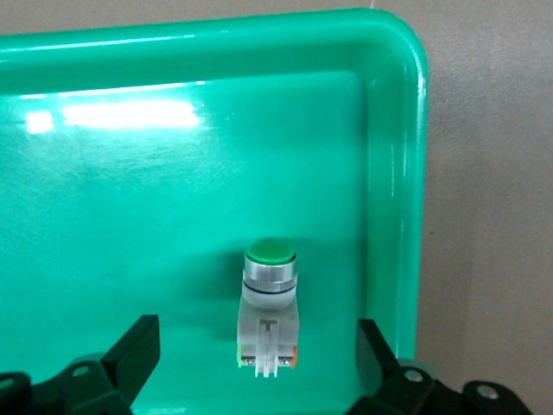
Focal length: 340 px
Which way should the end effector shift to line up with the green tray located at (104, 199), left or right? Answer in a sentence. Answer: The lateral correction needed for the green tray located at (104, 199) is to the left.
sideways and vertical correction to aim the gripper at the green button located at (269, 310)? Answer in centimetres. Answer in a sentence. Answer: Along its own axes, the gripper should go toward the green button located at (269, 310) by 0.5 centimeters to the right and 1.4 centimeters up.
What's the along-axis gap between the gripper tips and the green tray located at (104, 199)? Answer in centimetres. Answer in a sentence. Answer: Only counting the approach direction, the green tray located at (104, 199) is forward of the fingertip plane by 2.1 centimeters.
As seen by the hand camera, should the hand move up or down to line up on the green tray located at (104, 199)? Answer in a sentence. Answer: In the gripper's camera frame, the direction toward the green tray located at (104, 199) is up.
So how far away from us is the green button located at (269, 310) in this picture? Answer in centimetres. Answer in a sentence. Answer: The estimated depth of the green button located at (269, 310) from the camera is 16.3 centimeters.
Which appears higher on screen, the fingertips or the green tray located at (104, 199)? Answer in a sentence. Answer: The green tray located at (104, 199) is higher in the photo.
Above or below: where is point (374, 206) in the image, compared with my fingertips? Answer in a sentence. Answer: Point (374, 206) appears above the fingertips in the image.
